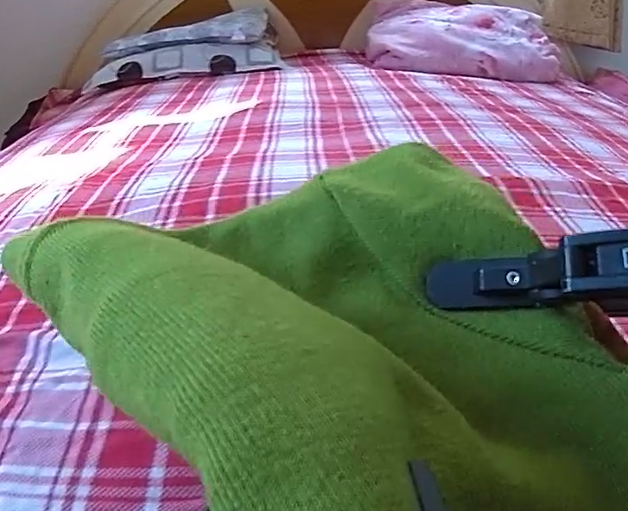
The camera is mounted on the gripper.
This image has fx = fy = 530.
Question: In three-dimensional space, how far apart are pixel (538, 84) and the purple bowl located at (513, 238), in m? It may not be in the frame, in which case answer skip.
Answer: skip

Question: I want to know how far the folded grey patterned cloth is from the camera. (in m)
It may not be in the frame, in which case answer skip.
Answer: 1.47

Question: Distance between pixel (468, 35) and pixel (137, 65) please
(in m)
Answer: 0.95

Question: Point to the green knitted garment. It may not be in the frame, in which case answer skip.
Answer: (342, 391)

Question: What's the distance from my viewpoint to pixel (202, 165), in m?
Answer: 0.69

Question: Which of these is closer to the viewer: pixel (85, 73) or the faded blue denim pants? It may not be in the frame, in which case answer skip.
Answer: skip

